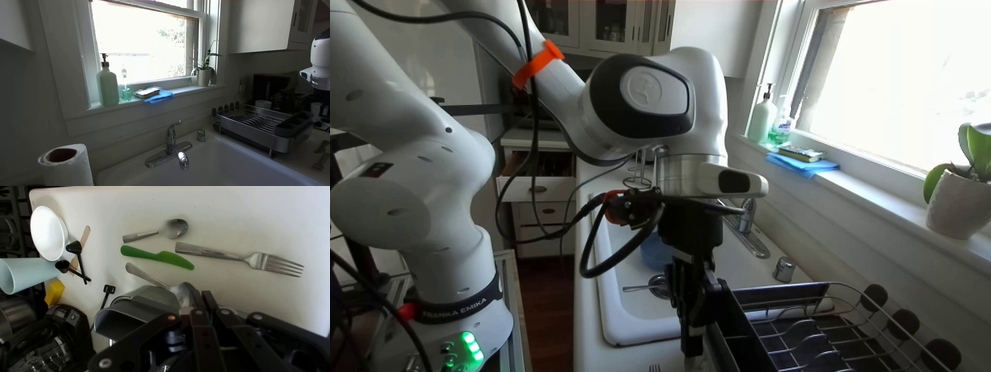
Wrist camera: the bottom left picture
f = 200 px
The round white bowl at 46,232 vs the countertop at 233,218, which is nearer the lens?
The countertop
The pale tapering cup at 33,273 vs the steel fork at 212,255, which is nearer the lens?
The steel fork
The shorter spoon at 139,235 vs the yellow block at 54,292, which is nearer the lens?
The shorter spoon
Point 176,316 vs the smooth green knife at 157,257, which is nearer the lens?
Point 176,316
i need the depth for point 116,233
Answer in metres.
0.439 metres
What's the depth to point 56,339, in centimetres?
52.9 centimetres
